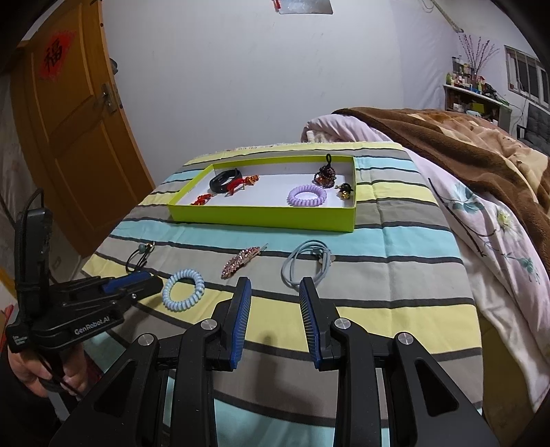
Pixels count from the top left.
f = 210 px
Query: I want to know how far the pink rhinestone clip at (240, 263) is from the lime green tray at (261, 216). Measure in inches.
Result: Approximately 2.5 inches.
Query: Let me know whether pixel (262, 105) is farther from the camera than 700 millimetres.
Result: yes
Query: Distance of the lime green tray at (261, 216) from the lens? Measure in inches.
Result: That's 10.0 inches.
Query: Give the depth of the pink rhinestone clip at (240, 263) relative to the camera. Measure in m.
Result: Roughly 0.224 metres.
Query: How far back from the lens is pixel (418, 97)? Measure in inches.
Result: Roughly 50.4 inches from the viewpoint.
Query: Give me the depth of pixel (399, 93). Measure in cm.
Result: About 124.5 centimetres from the camera.
